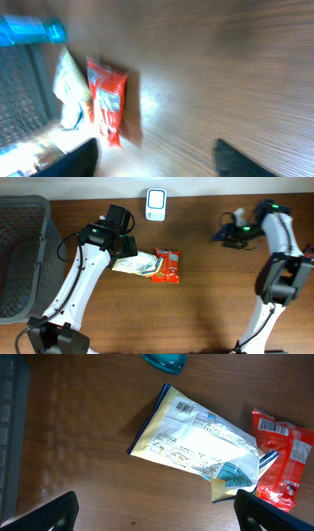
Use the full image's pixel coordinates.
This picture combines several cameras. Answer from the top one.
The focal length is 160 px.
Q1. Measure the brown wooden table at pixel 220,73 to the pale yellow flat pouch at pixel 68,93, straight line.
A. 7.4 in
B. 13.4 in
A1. B. 13.4 in

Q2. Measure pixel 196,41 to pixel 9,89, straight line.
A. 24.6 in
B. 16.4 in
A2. A. 24.6 in

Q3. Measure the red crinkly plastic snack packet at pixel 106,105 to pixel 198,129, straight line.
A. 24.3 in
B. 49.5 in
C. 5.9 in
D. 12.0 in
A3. C. 5.9 in

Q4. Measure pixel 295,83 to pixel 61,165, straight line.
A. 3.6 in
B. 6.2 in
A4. B. 6.2 in

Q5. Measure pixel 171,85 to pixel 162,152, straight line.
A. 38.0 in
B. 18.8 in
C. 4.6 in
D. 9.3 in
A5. C. 4.6 in

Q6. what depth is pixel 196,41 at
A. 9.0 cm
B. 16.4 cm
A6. B. 16.4 cm

